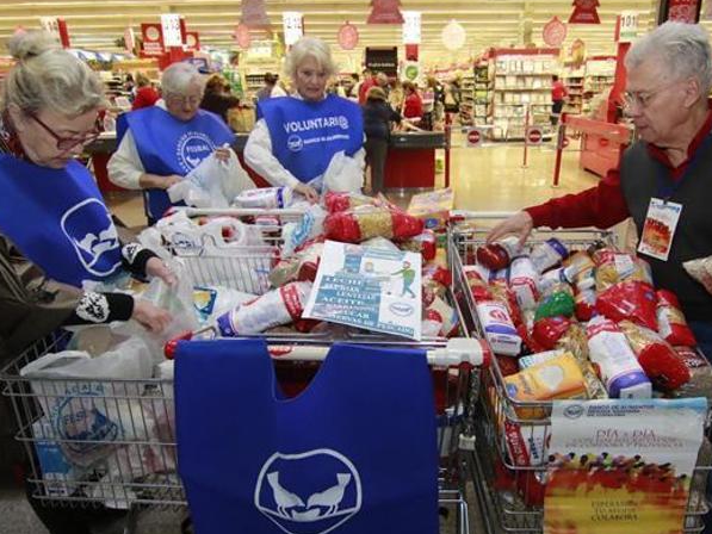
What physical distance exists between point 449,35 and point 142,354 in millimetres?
12974

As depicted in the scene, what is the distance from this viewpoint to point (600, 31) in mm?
28592

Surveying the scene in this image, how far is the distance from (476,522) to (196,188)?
1.84 m

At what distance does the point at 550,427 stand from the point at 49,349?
123 centimetres

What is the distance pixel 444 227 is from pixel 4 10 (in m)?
25.0

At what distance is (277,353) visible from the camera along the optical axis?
3.65 ft

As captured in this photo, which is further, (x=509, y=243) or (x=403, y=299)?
(x=509, y=243)

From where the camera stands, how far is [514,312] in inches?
59.2

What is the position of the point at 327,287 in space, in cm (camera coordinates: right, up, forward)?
(-6, -5, 127)

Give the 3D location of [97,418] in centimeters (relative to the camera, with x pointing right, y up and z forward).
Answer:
(-58, -34, 133)

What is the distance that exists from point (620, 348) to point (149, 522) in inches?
76.3

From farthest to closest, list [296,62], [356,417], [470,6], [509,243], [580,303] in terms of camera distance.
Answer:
[470,6], [296,62], [509,243], [580,303], [356,417]

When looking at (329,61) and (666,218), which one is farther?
(329,61)

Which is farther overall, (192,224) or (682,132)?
(192,224)

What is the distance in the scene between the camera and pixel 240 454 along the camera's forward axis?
3.64ft

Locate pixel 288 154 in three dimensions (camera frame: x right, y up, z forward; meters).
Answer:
(-0.36, 0.61, 3.16)

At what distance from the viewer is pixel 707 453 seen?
3.69ft

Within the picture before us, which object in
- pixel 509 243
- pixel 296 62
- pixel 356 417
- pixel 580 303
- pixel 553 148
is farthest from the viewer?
pixel 553 148

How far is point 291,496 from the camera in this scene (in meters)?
1.10

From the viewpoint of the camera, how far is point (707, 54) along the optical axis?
1428 millimetres

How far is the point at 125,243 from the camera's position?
1861 mm

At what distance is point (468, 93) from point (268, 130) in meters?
20.7

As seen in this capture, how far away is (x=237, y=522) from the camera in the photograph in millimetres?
1175
